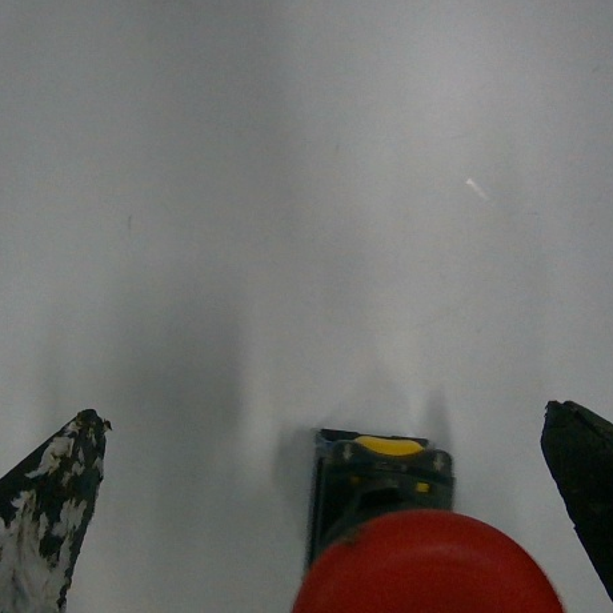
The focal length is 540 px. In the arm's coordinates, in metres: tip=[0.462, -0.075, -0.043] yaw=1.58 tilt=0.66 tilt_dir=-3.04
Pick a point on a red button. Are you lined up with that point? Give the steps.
Red button: pixel (427, 569)
Spot straight below the gripper: (324, 409)
Gap right in the image ≈ 0.012 m
Gap up in the image ≈ -0.015 m
Image right, in the arm's axes = (cos(yaw), sin(yaw)) = (cos(1.58), sin(1.58)) = (-0.009, 1.000)
Image up, in the arm's axes = (-sin(yaw), cos(yaw)) = (-1.000, -0.009)
Move = gap right * image right + gap up * image up = 0.012 * (-0.009, 1.000) + (-0.015) * (-1.000, -0.009) = (0.015, 0.012) m
Target = tip + move = (0.462, -0.075) + (0.015, 0.012) = (0.477, -0.063) m
Length of the move = sqrt(0.015^2 + 0.012^2) = 0.019 m
Lined up (within 0.02 m)? 0.019 < 0.02, so yes
